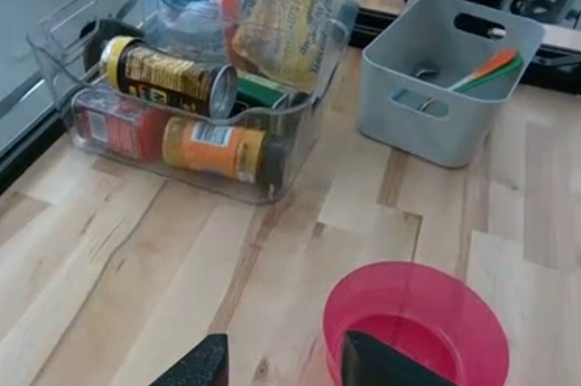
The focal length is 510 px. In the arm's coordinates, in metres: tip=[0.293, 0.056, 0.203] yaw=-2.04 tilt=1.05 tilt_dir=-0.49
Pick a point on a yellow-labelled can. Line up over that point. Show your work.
Yellow-labelled can: at (167, 78)
Going straight down, the gripper lands: below the picture
Offset right in the picture ≈ -0.069 m
Offset up in the picture ≈ 0.343 m
Picture right, in the arm's axes = (cos(yaw), sin(yaw)) = (cos(-2.04), sin(-2.04)) = (-0.452, -0.892)
Picture up, in the arm's axes = (-sin(yaw), cos(yaw)) = (0.892, -0.452)
Move = offset right · picture right + offset up · picture up = -0.069 · (-0.452, -0.892) + 0.343 · (0.892, -0.452) = (0.337, -0.093) m
New position = tip + move = (0.293, 0.056) + (0.337, -0.093) = (0.630, -0.037) m
Distance to move = √(0.337² + (-0.093)²) = 0.350 m
Lined up already (within 0.02 m)? 0.350 ≥ 0.02, so no
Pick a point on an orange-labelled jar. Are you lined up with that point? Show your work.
Orange-labelled jar: at (223, 148)
Going straight down, the gripper lands: below the picture
Offset right in the picture ≈ -0.020 m
Offset up in the picture ≈ 0.306 m
Picture right, in the arm's axes = (cos(yaw), sin(yaw)) = (cos(-2.04), sin(-2.04)) = (-0.452, -0.892)
Picture up, in the arm's axes = (-sin(yaw), cos(yaw)) = (0.892, -0.452)
Move = offset right · picture right + offset up · picture up = -0.020 · (-0.452, -0.892) + 0.306 · (0.892, -0.452) = (0.282, -0.120) m
New position = tip + move = (0.293, 0.056) + (0.282, -0.120) = (0.575, -0.064) m
Distance to move = √(0.282² + (-0.120)²) = 0.306 m
Lined up (within 0.02 m)? 0.306 ≥ 0.02, so no
